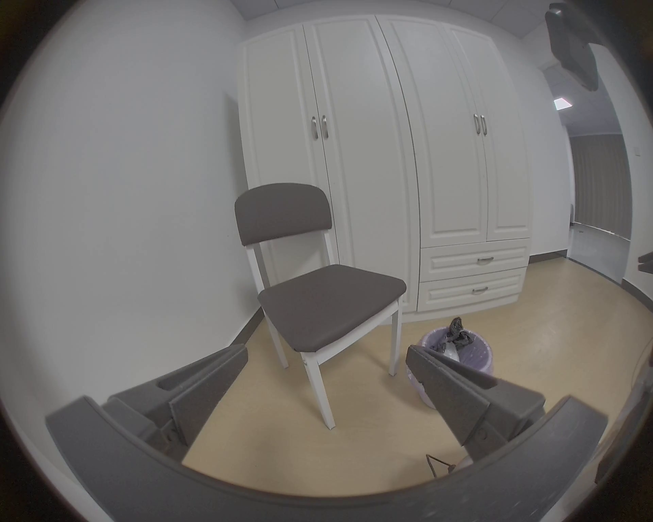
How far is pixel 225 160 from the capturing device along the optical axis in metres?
0.906

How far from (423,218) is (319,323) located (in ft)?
2.245

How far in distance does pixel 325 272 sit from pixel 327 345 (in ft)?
1.184

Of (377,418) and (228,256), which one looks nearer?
(377,418)

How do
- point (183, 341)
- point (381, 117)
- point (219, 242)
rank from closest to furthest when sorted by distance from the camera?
point (183, 341), point (381, 117), point (219, 242)

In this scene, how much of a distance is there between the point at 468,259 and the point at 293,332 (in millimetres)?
929

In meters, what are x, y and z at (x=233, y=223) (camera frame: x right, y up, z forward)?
(-0.562, 0.235, 0.990)

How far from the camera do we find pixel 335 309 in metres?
0.433

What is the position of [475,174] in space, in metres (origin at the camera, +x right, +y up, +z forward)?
(0.724, 0.422, 0.639)

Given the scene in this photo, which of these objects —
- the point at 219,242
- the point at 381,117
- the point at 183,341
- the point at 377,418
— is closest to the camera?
the point at 377,418

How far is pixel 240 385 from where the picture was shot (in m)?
0.665

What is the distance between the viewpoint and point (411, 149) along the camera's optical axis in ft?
2.150

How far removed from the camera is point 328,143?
2.275 ft

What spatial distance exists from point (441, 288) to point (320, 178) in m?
0.829

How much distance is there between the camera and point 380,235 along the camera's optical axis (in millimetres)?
799

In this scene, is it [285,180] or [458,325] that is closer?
[458,325]

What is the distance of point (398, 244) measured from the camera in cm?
80.2

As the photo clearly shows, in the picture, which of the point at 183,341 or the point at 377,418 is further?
the point at 183,341

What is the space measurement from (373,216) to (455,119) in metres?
0.647

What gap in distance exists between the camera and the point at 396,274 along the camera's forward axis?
0.850 meters

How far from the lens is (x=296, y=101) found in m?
0.638

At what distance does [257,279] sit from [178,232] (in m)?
0.417

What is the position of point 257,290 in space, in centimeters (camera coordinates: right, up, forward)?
(-25.2, -10.4, 62.3)
